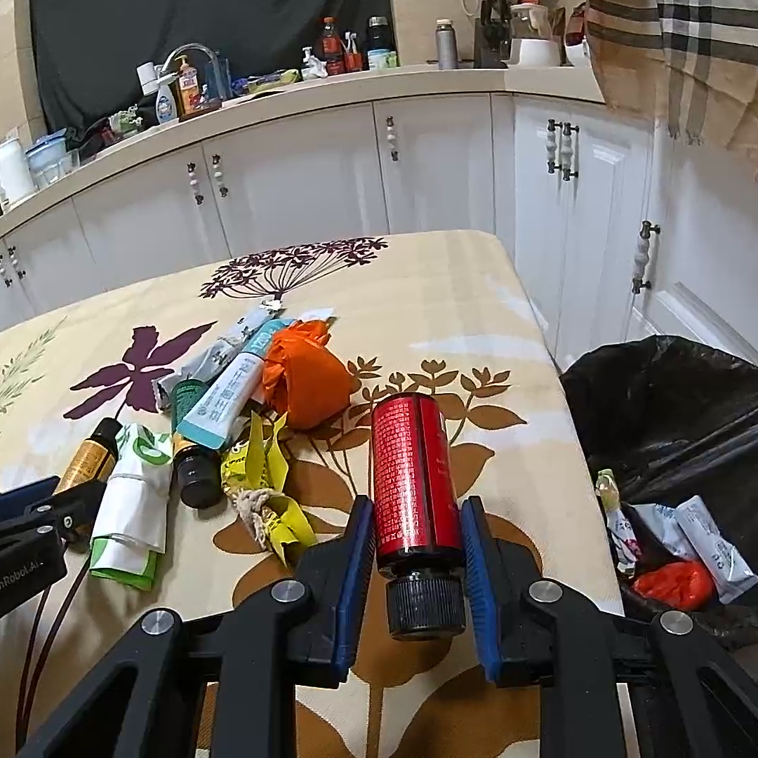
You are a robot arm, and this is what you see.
Does dragging the white wrapper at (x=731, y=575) leftward take it away from the middle of the image?
[A] yes
[B] no

B

Which way does the red metallic cylindrical bottle at (x=411, y=481) slide in the picture if it's pulled toward the white wrapper, right or left?
[A] left
[B] right

B

A helper must lay a rope straight from the camera to one object. Which requires the longest rope, the white wrapper or the red metallic cylindrical bottle at (x=411, y=481)?
[A] the white wrapper
[B] the red metallic cylindrical bottle

A

In the OpenGL convention, where the camera looks down the negative z axis, which object has the more negative z value, the white wrapper or the red metallic cylindrical bottle at (x=411, y=481)?
[A] the red metallic cylindrical bottle
[B] the white wrapper

B

